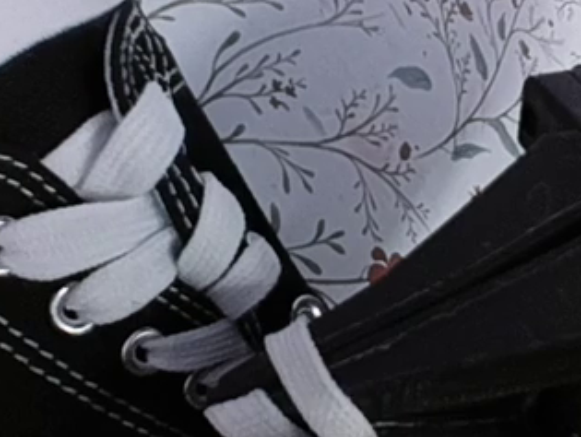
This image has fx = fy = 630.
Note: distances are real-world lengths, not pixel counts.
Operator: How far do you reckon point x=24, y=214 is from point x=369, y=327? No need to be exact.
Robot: 6 cm
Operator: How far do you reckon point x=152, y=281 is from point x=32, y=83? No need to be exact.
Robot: 4 cm
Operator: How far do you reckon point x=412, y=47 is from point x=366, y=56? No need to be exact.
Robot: 3 cm
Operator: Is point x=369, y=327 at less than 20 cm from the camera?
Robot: yes
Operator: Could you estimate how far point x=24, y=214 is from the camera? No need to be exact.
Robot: 9 cm
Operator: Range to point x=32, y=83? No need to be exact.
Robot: 9 cm
